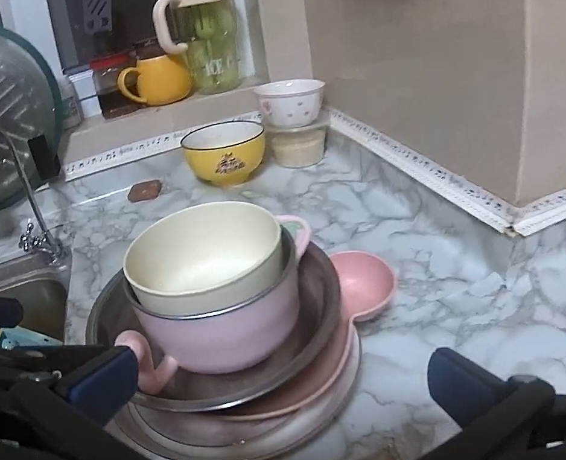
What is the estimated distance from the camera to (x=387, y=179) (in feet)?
1.966

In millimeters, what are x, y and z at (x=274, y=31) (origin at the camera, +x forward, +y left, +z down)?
(721, 14, -340)

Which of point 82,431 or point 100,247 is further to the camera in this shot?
point 100,247

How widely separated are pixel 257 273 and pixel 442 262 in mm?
263

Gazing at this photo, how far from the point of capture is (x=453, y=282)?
433 mm

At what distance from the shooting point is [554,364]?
0.318 m

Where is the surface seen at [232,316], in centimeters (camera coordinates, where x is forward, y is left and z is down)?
(26.8, 3.1, 5.2)

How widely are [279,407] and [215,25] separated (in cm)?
64.1

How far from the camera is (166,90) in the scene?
2.344 ft

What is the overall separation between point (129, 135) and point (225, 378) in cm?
54.7

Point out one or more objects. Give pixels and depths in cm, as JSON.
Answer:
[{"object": "small pink bowl", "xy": [362, 284], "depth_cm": 36.5}]

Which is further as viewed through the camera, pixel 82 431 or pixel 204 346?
pixel 204 346

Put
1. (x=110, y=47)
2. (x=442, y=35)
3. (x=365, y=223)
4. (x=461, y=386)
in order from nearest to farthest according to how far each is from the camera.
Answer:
(x=461, y=386) → (x=442, y=35) → (x=365, y=223) → (x=110, y=47)

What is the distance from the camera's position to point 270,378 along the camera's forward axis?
261mm

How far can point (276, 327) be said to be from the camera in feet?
0.968

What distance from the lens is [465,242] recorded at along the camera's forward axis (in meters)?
0.466

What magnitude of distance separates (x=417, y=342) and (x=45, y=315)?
48.9cm

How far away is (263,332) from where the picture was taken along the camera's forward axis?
0.941 feet
